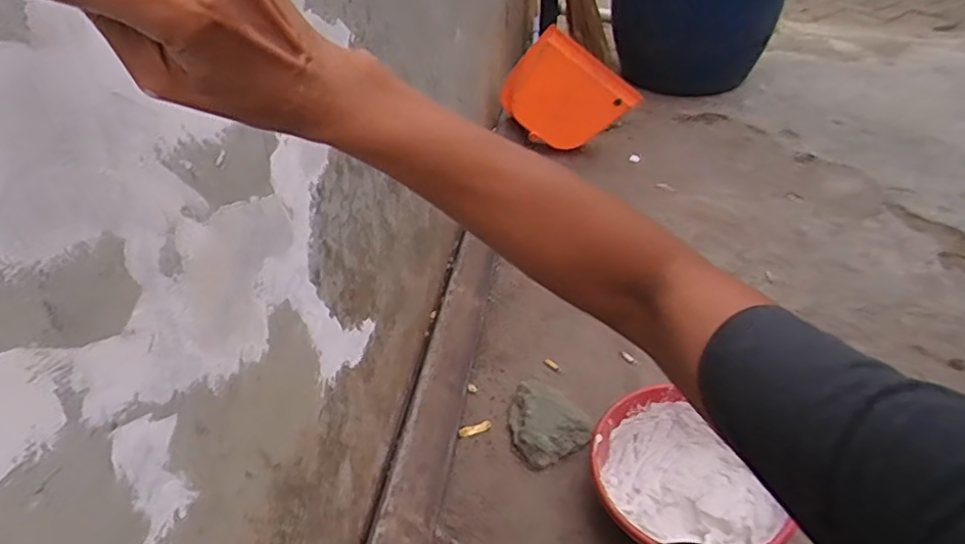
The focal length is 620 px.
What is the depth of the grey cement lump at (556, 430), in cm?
97.9
